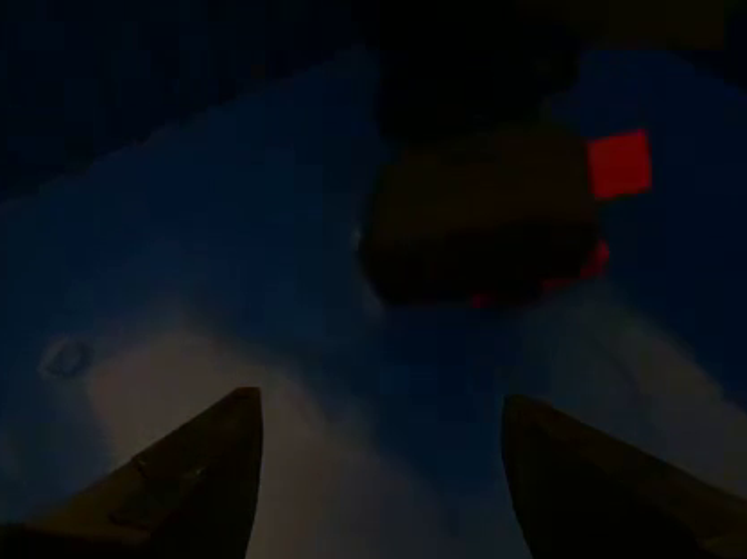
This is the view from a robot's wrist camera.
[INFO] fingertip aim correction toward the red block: right by 5.3 inches, then up by 1.3 inches
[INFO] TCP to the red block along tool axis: 7.9 inches
